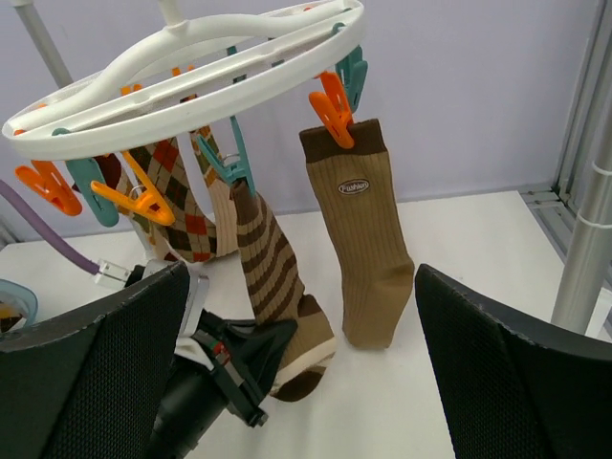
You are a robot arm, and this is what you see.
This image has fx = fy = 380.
Operator: Would shifting the teal clip @ [86, 171] to the left, in the camera's view, reduce its clearance from the orange clip @ [332, 107]?
Robot: No.
Operator: Along the camera's left-right direction, which way would the tan sock @ [351, 184] have to move to get farther from the teal clip @ [86, 171]: left or right?
Robot: Right.
Operator: Were the photo printed and hung upside down on a wall, which of the tan sock @ [351, 184] or the orange clip @ [332, 107] would be seen nearer the floor?
Robot: The orange clip.
